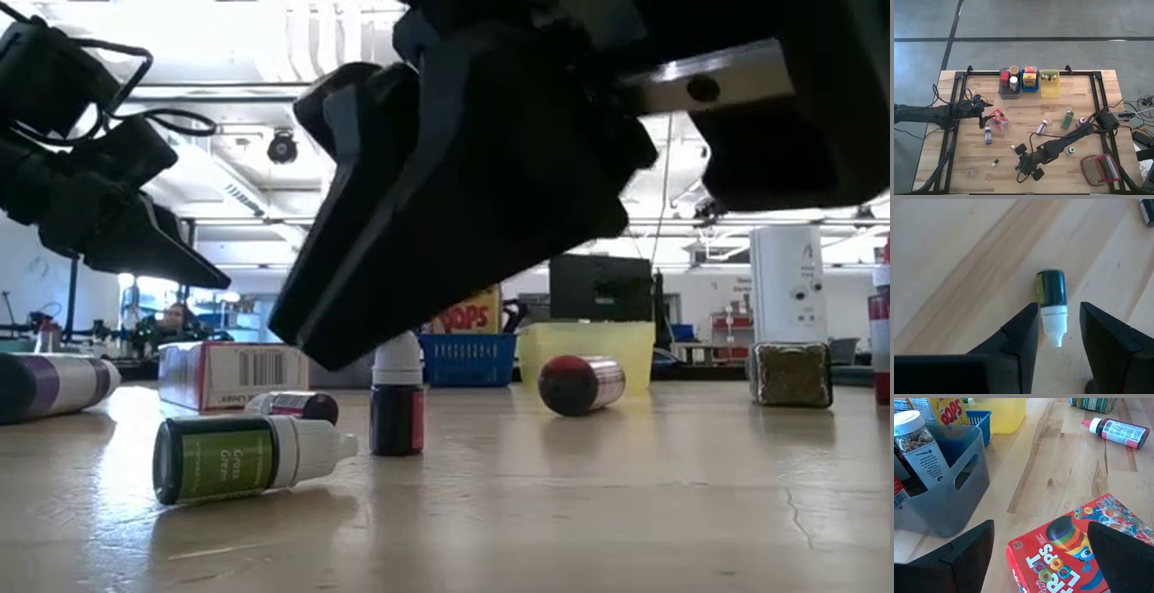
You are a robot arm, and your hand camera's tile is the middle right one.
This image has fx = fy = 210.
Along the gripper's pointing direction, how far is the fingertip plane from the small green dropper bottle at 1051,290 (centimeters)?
2.3 centimeters
